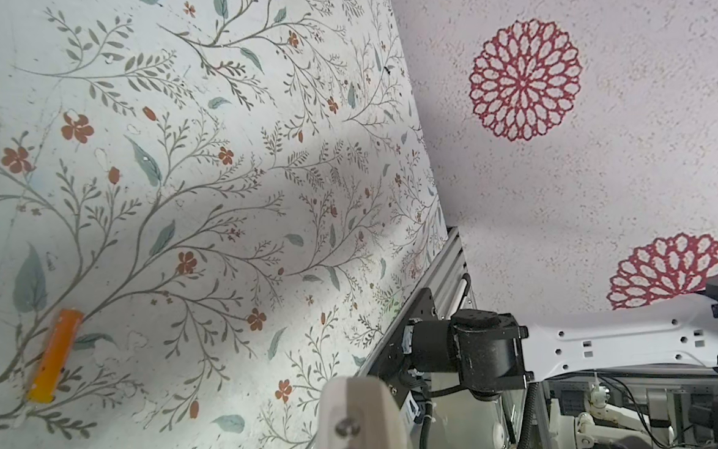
Query: camera to the spot at pixel (89,332) distance pls
(A) 124 millimetres
(B) 227 millimetres
Result: (B) 227 millimetres
Query: am i right that the spot at pixel (58,128) is further from camera than the spot at pixel (592,248)
(A) Yes
(B) No
Result: (B) No
Query: What distance is the spot at pixel (703,30) from the camera at?
(A) 552 millimetres
(B) 1083 millimetres
(C) 773 millimetres
Result: (A) 552 millimetres
Query: Which sits in front relative to the camera, the spot at pixel (136,411) or the spot at pixel (624,251)?
(A) the spot at pixel (624,251)
(B) the spot at pixel (136,411)
Result: (B) the spot at pixel (136,411)
Query: If I'm looking through this camera, how far away is the spot at pixel (49,156)?
(A) 108 millimetres
(B) 228 millimetres
Result: (B) 228 millimetres
Query: Could you work out the distance between the spot at pixel (703,30) and the spot at pixel (136,411)?
(A) 753 millimetres
(B) 1186 millimetres
Result: (A) 753 millimetres
